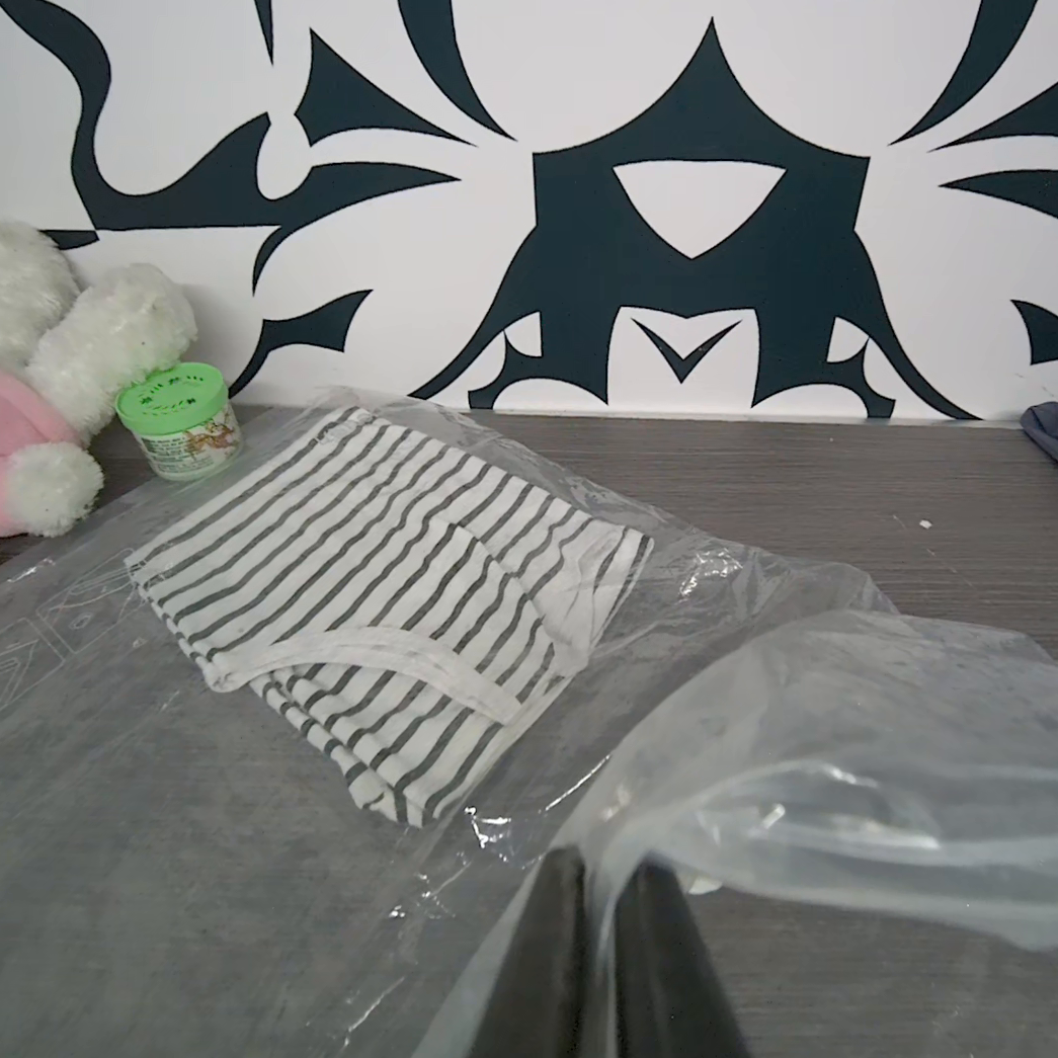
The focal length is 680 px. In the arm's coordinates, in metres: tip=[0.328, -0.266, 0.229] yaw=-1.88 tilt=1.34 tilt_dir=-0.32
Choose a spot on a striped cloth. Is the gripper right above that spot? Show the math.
Striped cloth: pixel (388, 587)
Going straight down, the gripper lands at: (588, 892)
Error right in the picture ≈ -0.110 m
Error up in the picture ≈ 0.243 m
Picture right, in the arm's axes = (cos(yaw), sin(yaw)) = (cos(-1.88), sin(-1.88)) = (-0.304, -0.953)
Picture up, in the arm's axes = (-sin(yaw), cos(yaw)) = (0.953, -0.304)
Move = error right × picture right + error up × picture up = -0.110 × (-0.304, -0.953) + 0.243 × (0.953, -0.304) = (0.265, 0.031) m
New position = tip + move = (0.328, -0.266) + (0.265, 0.031) = (0.593, -0.235) m
Distance to move = √(0.265² + 0.031²) = 0.267 m
Lined up (within 0.02 m)? 0.267 ≥ 0.02, so no
